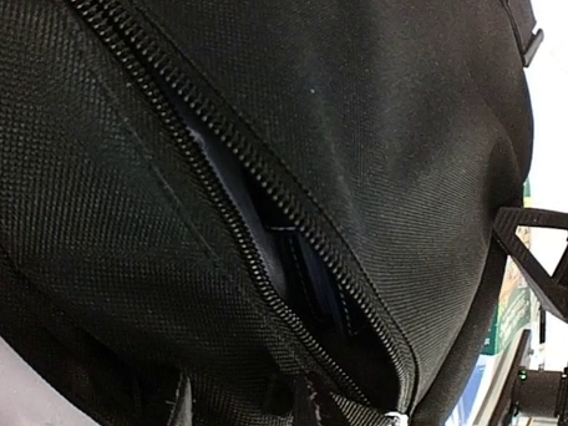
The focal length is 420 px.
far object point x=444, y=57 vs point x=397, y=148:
point x=444, y=57
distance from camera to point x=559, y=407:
39.3 cm
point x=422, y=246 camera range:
14.1 cm
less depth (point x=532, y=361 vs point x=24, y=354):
point x=24, y=354
